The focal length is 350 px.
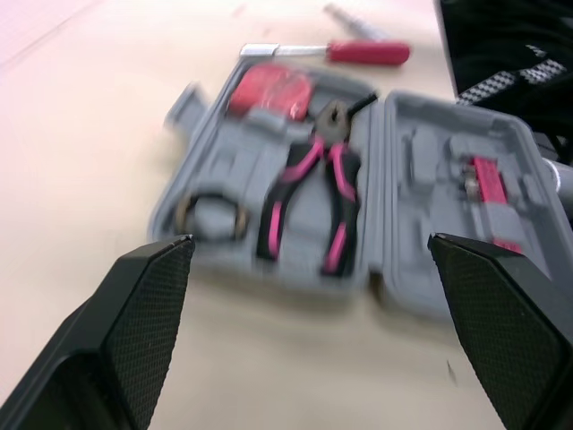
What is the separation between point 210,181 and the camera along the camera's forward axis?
22.0 centimetres

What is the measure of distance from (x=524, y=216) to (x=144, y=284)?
25.6cm

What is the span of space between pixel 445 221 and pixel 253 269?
0.127 metres

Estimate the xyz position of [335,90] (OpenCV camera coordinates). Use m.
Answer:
(0.043, -0.107, 0.300)

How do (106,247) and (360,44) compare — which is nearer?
(106,247)

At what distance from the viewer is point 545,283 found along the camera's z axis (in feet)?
0.217

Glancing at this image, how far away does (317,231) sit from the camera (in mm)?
214

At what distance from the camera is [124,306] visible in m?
0.062

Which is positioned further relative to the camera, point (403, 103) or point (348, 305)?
point (403, 103)

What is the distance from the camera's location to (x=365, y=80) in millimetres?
347

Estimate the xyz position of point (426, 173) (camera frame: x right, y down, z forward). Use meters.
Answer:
(0.097, -0.029, 0.239)

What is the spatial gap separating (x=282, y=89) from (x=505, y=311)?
0.254 metres

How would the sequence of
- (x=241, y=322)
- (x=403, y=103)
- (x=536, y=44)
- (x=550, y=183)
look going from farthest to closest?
1. (x=536, y=44)
2. (x=403, y=103)
3. (x=550, y=183)
4. (x=241, y=322)

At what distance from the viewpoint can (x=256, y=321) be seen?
0.178 metres

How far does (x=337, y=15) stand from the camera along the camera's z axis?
0.439m

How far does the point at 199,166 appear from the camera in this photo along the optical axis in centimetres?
22.8

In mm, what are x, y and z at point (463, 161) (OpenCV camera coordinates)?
(135, -40, 262)

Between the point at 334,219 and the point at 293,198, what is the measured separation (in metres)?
0.030

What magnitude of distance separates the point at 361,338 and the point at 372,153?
135 mm

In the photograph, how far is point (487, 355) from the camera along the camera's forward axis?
0.074 meters

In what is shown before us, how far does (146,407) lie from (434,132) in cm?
28.3

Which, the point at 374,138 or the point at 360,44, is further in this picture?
the point at 360,44

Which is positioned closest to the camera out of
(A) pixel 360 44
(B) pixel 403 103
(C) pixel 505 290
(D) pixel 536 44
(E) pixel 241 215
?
(C) pixel 505 290
